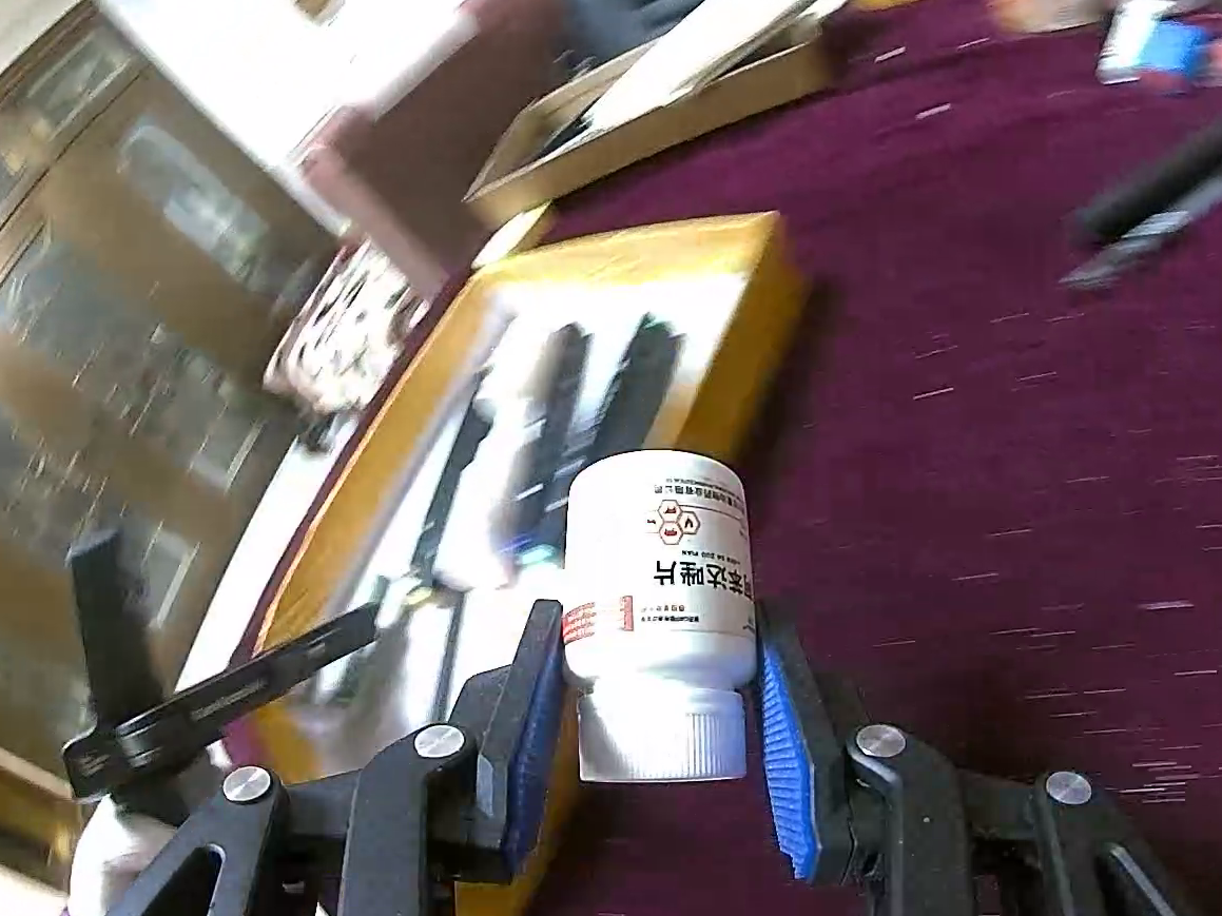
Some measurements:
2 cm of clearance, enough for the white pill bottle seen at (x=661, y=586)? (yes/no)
no

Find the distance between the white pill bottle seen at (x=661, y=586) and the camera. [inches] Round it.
4 in.

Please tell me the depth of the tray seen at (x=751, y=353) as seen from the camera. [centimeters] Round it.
26 cm.

